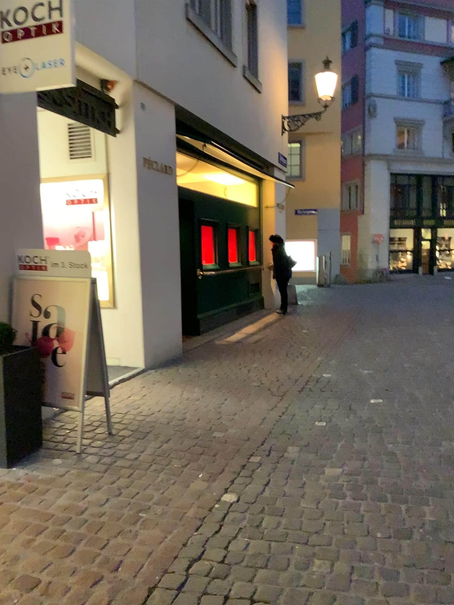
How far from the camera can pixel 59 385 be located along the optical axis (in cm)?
344

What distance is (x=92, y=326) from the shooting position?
3.53 meters

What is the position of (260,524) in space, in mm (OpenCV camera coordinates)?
(163, 1096, 2396)

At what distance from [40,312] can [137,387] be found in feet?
4.85

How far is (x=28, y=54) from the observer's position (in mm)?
3168

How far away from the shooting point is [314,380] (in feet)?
15.8

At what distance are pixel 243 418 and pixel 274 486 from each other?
1.16 metres

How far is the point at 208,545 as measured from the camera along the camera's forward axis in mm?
2260

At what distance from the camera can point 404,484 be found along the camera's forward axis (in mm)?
2656

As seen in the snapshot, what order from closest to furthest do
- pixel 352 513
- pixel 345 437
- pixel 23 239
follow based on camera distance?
pixel 352 513 < pixel 345 437 < pixel 23 239

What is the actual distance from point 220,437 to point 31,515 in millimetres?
1378

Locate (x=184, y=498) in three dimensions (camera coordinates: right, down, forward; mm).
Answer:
(-223, 1087, 2682)

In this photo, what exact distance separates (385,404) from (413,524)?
1.80 metres

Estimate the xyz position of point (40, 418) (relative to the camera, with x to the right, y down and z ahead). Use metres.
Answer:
(-1.30, 0.86, 3.51)

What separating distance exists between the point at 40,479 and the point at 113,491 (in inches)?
18.5

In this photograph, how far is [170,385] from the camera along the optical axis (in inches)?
187

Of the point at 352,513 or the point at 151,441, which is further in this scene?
the point at 151,441

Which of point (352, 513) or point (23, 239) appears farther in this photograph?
point (23, 239)

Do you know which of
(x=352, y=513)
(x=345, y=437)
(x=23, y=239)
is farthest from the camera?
(x=23, y=239)

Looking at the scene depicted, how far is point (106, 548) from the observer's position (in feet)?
7.41

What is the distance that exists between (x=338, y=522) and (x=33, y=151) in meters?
3.17

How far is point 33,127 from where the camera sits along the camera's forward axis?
12.0 ft
